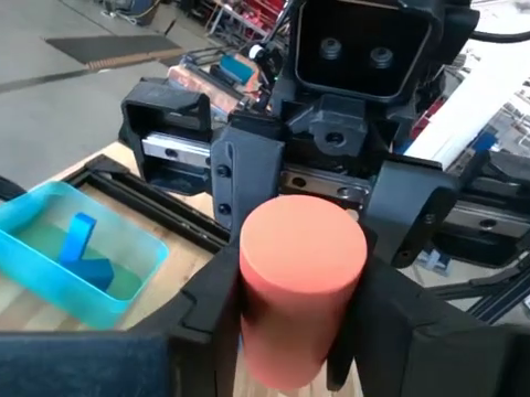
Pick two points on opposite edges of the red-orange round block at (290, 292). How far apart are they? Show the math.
Real size ≈ 2.5 cm
Opposite edges: (246, 292), (352, 292)
Size in the image = 352 - 246 = 106 px
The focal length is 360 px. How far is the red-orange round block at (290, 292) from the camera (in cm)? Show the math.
Depth = focal length * real size / size in the image = 360 * 2.5 / 106 = 8.5 cm
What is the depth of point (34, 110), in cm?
216.5
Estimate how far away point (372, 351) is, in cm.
7.9
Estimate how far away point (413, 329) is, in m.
0.063
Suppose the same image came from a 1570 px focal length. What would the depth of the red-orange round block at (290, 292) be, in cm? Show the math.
Depth = focal length * real size / size in the image = 1570 * 2.5 / 106 = 37.0 cm
